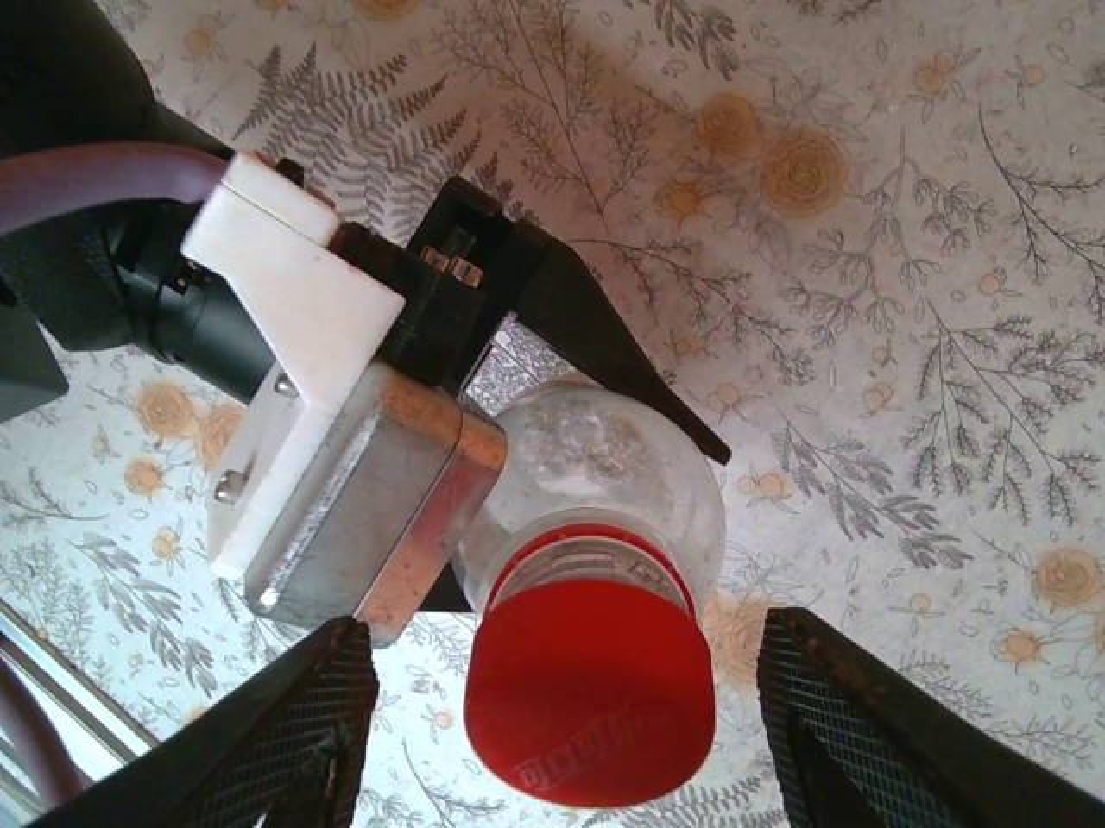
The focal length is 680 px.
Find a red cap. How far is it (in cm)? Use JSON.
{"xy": [589, 699], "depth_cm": 7.6}
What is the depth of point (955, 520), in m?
0.307
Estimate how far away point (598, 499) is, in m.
0.118
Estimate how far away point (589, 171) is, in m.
0.311
